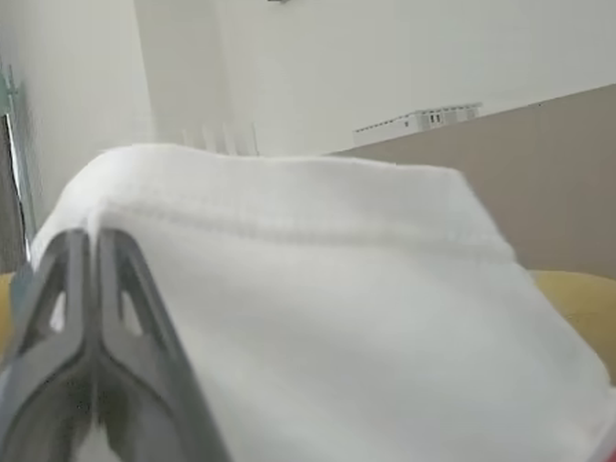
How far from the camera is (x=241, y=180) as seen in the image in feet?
0.368

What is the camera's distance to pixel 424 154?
120.0cm

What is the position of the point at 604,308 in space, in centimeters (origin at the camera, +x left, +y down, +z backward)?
(-29.7, 7.9, -83.1)

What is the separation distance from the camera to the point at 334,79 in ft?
5.782

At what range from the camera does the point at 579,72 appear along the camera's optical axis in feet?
4.196

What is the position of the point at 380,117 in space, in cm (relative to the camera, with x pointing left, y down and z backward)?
(-15.6, -26.2, -166.0)

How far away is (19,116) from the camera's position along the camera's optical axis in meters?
3.372

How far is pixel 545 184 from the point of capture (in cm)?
104.5

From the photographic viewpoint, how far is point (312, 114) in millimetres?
1857

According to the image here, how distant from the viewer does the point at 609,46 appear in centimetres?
123.4

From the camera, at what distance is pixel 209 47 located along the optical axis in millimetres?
2109
